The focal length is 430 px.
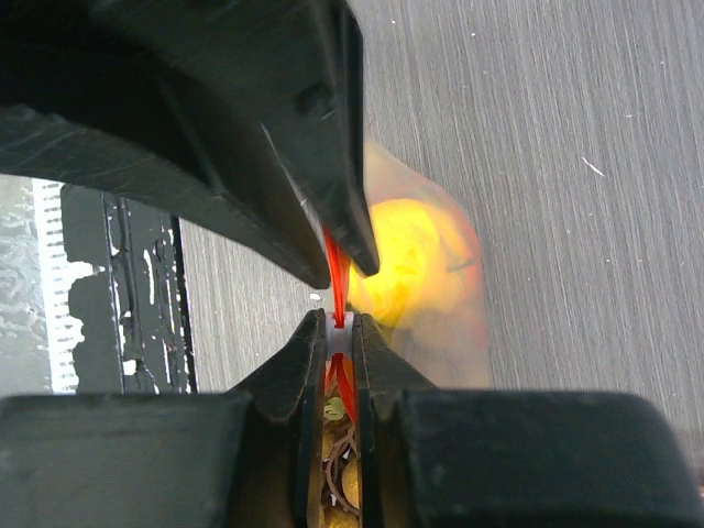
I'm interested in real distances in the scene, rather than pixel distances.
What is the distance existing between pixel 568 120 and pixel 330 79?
0.37 metres

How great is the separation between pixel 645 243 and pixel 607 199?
50 millimetres

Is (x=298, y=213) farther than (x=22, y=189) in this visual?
No

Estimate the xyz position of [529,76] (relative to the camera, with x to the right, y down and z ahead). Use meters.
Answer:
(0.163, -0.172, 0.382)

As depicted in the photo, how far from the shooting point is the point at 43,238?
39.5 centimetres

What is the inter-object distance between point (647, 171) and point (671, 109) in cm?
5.9

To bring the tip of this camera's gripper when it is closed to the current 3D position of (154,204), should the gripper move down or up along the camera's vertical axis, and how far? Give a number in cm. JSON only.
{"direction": "up", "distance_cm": 3.2}

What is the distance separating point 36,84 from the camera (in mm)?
62

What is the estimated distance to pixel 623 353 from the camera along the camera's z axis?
368mm

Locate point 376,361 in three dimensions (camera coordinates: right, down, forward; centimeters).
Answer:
(0.7, 2.1, 9.7)

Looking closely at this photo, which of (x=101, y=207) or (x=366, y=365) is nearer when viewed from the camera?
(x=366, y=365)

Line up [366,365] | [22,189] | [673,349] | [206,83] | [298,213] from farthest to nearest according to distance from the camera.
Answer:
[22,189] > [673,349] > [298,213] > [366,365] > [206,83]

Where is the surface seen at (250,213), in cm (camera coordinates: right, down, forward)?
(-2.4, -1.4, 10.8)

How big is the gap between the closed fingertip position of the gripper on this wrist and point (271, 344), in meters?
0.25

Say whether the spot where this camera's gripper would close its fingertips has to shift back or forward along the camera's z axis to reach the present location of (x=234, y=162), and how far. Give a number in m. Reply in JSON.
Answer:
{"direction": "back", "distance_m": 0.040}

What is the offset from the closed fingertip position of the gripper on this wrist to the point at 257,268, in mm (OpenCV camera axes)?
(-77, -18, 237)

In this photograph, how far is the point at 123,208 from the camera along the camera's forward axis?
39.4 cm

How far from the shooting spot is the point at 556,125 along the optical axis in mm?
379

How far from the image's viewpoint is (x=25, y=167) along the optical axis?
0.07 meters

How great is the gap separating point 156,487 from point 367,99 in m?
0.40

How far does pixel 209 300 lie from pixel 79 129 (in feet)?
1.10

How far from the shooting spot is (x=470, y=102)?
0.38 metres

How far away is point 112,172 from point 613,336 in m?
0.41

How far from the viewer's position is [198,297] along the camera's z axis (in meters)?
0.39

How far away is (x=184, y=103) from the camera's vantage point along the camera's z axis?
0.316ft

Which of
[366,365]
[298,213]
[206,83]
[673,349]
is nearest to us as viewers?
[206,83]

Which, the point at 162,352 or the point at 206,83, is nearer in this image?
the point at 206,83
